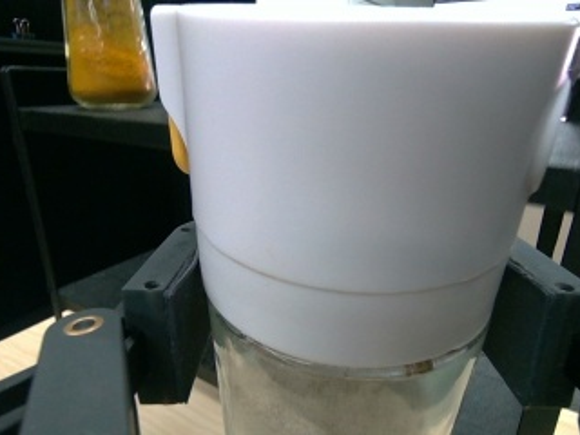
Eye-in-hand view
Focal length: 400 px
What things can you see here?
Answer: White-topped glass jar, orange-filled glass container, dark gripper jaws, black shelf
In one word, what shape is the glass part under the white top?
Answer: Cylindrical
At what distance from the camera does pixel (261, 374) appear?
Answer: 7.2 cm
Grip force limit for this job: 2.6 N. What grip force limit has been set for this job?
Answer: 2.6 N
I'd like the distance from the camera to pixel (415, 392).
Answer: 6.9 cm
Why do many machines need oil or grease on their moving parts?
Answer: Lubrication reduces friction and wear between parts that rub together.
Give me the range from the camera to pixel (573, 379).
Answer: 7.1 cm
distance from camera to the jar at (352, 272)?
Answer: 5.7 cm
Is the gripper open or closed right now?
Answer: Open, around the jar
